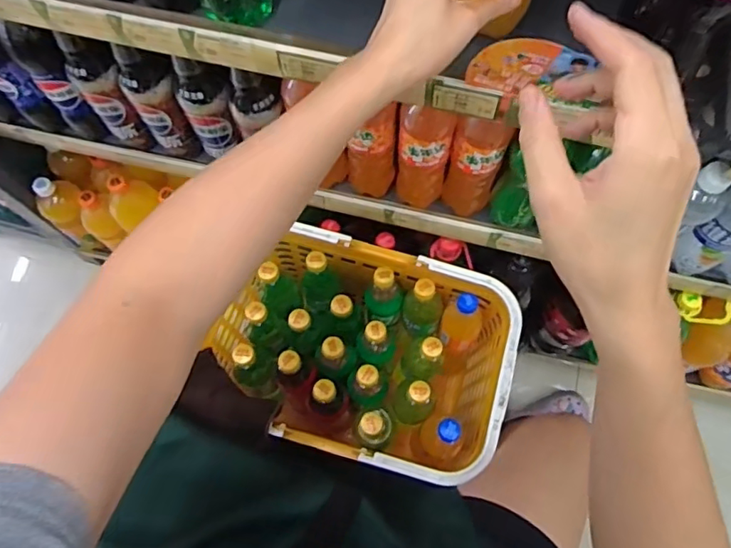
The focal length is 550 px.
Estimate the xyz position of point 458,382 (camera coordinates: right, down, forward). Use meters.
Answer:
(0.169, 0.196, 0.986)

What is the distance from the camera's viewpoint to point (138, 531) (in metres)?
0.57

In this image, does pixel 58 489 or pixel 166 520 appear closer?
pixel 58 489

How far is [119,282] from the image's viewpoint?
1.010ft

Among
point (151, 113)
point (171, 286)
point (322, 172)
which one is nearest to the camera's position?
point (171, 286)

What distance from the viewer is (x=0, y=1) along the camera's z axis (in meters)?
0.55

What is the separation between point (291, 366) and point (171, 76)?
0.39 metres

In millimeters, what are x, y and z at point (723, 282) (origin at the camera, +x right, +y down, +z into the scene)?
(480, 12, 714)

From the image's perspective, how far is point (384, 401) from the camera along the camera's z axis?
0.82 meters

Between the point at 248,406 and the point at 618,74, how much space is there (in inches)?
24.69

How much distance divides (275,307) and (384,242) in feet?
0.65

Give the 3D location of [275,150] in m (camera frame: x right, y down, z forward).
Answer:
(-0.056, -0.076, 0.342)

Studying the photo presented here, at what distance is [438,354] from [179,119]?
45.0 cm

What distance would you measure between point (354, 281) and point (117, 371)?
0.58 meters

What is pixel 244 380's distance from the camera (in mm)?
853

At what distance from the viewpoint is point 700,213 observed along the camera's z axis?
0.60 meters

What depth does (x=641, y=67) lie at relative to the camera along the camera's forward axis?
237mm

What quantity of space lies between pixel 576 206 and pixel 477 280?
54.3 cm

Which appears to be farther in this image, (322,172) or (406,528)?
(406,528)

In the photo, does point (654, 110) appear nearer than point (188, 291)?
Yes

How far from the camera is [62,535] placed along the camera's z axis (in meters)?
0.23

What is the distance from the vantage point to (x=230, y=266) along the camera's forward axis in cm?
34.3

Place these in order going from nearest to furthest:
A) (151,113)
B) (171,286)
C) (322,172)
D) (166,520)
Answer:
(171,286) → (322,172) → (166,520) → (151,113)
